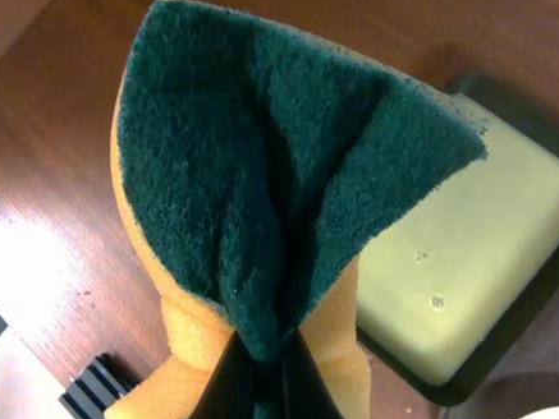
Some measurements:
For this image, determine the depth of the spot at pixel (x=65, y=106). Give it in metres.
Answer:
0.486 m
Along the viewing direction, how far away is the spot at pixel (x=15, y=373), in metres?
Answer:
1.317 m
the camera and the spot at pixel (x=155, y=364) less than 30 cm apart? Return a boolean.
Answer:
False
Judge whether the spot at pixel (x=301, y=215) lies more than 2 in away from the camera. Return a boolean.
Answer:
True
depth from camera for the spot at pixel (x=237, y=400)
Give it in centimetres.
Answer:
6.4 cm
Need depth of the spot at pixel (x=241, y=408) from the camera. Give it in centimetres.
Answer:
6.2 cm
